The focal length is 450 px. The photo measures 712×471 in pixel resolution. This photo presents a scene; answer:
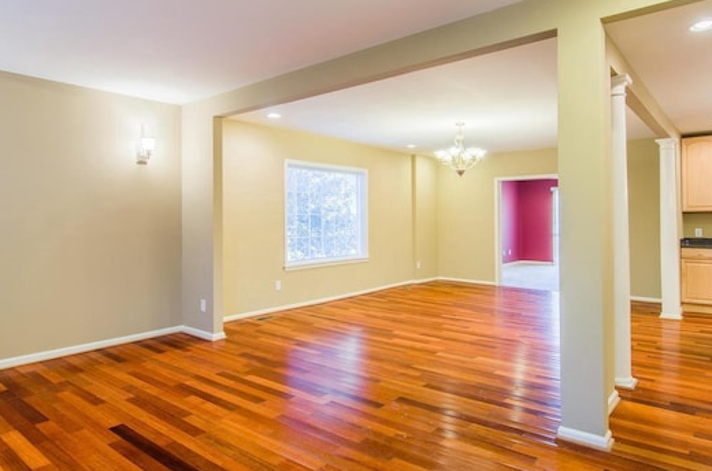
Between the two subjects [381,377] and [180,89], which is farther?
[180,89]

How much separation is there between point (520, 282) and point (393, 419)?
6.90 metres

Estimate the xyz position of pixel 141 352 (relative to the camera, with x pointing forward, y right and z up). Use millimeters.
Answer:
(4422, -2090, -1137)

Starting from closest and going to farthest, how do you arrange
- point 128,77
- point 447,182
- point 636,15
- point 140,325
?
point 636,15 → point 128,77 → point 140,325 → point 447,182

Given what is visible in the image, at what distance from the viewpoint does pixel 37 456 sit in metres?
2.48

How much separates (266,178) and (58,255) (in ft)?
8.74

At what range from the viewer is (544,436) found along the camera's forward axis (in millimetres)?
2664

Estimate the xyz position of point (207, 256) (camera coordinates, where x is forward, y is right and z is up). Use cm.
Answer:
(490, -162, -23)

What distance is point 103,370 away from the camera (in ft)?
12.8

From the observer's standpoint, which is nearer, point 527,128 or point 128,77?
point 128,77

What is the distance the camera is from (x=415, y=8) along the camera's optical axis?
2.73 m

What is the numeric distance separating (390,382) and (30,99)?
13.2 ft

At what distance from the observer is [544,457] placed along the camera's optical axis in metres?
2.43

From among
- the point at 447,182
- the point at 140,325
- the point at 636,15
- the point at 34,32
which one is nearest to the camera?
the point at 636,15

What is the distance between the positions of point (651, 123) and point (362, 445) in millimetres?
4556

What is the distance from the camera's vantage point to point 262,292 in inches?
242

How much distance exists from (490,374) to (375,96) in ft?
9.44

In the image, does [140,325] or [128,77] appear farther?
[140,325]

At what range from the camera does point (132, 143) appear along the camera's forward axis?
4.69 m

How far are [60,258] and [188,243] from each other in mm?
1239

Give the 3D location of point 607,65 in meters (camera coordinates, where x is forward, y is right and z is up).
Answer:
(2.67, 1.52, 1.03)

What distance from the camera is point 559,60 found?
8.39ft

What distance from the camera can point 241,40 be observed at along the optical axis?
3219 millimetres
